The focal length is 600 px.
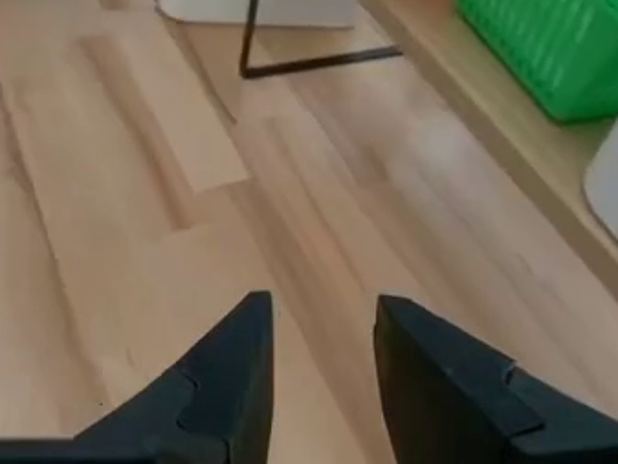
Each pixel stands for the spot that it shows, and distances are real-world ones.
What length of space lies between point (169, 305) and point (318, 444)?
10.8 centimetres

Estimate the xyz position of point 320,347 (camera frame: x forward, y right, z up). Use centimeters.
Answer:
(33.2, 0.6, -6.3)

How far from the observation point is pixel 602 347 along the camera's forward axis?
0.375 meters

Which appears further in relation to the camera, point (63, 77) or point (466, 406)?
point (63, 77)

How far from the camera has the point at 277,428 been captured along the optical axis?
29.9cm

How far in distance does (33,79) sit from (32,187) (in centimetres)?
10.3

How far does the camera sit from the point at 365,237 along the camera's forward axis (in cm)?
38.7

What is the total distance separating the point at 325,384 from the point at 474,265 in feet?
0.446

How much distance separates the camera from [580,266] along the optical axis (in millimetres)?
413

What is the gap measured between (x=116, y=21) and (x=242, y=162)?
179mm

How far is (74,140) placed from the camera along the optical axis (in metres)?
0.384

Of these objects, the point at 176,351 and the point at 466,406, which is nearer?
the point at 466,406

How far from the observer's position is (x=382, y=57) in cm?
51.3

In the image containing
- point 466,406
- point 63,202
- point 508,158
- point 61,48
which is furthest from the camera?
point 61,48

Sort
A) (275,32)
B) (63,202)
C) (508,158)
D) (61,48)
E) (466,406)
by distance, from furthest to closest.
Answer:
1. (275,32)
2. (61,48)
3. (63,202)
4. (508,158)
5. (466,406)

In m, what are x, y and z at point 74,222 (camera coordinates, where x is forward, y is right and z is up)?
(0.346, -0.139, 0.005)

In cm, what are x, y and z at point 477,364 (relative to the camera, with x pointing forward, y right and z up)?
(7.8, 2.2, -1.7)

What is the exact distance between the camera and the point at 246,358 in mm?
78

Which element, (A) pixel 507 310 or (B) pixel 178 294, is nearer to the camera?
(B) pixel 178 294

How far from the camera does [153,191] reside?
14.66 inches

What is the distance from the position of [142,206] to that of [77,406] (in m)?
0.128

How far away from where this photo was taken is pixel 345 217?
39.4cm

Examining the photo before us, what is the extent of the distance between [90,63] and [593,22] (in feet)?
1.148
